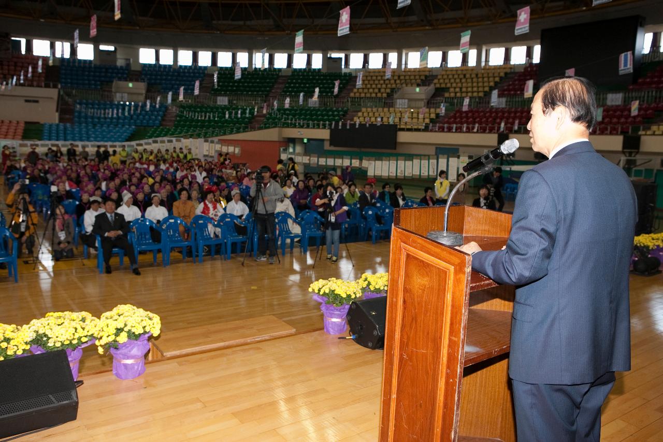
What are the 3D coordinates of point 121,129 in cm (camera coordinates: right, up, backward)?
(-1114, 485, -2888)

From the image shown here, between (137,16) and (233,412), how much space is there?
34.0m

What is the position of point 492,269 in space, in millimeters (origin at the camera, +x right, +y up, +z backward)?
(531, -159, -1795)

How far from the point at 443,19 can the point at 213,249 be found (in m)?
23.9

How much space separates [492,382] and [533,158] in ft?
65.8

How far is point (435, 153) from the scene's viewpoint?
22875mm

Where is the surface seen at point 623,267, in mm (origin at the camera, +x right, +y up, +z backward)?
(981, -155, -1822)

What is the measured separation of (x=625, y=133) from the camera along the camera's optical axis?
703 inches

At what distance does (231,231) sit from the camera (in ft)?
30.3

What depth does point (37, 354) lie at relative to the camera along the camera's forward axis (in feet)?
10.8

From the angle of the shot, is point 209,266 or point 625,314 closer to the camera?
point 625,314

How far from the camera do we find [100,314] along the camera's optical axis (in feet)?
19.8

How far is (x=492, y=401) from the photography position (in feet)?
9.76

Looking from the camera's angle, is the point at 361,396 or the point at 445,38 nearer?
the point at 361,396

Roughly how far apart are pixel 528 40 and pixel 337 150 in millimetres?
10743

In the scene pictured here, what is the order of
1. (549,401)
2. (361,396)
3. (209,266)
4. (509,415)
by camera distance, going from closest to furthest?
(549,401)
(509,415)
(361,396)
(209,266)

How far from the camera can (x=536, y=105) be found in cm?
184

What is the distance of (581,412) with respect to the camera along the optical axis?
1894 mm

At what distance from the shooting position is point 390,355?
227 centimetres

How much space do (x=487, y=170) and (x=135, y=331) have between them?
105 inches

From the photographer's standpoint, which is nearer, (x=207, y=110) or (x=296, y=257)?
(x=296, y=257)

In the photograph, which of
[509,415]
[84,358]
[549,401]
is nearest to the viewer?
[549,401]

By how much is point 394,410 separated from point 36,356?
87.6 inches
